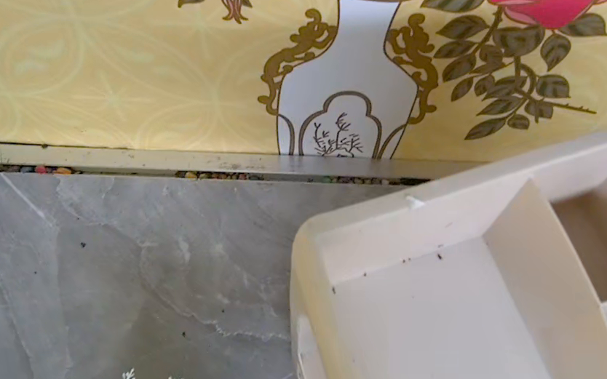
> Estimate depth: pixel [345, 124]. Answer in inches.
Around 18.5 inches
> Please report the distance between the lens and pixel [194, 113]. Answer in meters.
Around 0.462 meters
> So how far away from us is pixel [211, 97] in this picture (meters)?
Around 0.442 meters
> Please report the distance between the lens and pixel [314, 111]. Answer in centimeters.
Around 45.4 centimeters
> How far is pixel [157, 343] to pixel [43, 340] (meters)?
Around 0.095 meters
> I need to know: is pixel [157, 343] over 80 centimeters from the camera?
Nope
